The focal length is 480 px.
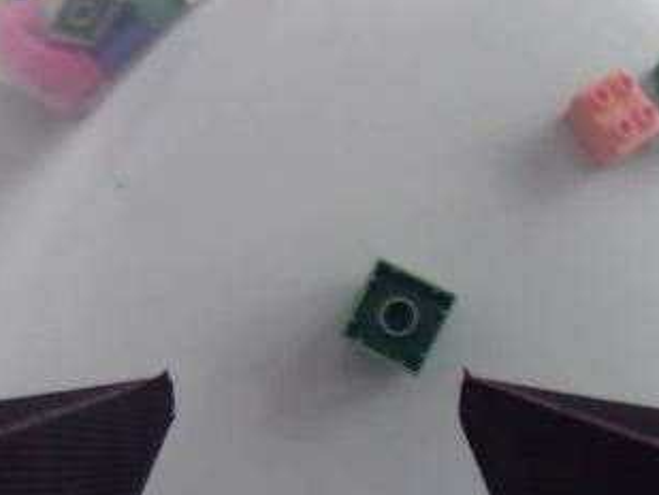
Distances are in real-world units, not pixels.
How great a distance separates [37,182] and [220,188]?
0.360ft

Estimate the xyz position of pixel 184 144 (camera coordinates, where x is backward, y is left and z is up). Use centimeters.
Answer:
(-21.3, 6.7, 4.8)

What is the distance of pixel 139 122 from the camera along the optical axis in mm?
220

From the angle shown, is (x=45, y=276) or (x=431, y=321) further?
(x=45, y=276)

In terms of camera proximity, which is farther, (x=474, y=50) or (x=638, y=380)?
(x=474, y=50)

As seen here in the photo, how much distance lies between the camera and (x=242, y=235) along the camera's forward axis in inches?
7.86

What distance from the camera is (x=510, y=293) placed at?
0.180 meters

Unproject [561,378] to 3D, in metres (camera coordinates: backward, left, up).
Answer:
(-0.170, -0.092, -0.051)

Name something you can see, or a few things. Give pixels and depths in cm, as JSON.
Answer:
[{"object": "small green brick", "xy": [397, 316], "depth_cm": 16.6}]

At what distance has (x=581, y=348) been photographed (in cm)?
17.1

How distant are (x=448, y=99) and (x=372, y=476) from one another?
6.31 inches

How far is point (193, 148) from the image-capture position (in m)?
0.212

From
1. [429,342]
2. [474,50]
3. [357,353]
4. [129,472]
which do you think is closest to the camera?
[129,472]

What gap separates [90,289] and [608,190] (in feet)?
0.775

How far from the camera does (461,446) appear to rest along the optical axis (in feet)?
0.559

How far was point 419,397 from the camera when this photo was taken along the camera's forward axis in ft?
0.580

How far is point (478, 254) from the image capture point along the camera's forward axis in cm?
18.5

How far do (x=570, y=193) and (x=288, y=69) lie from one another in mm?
137
